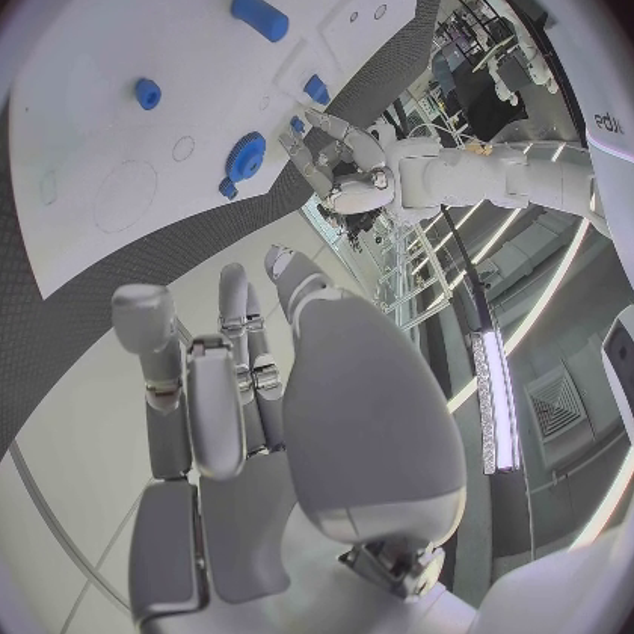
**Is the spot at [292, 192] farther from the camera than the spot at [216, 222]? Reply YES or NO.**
YES

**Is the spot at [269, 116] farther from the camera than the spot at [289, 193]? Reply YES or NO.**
NO

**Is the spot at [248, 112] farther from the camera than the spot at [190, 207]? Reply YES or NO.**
NO

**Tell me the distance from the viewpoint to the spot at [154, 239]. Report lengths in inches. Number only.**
7.7

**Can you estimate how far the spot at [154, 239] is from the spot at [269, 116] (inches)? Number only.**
7.4

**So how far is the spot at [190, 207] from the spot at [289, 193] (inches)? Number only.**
14.4

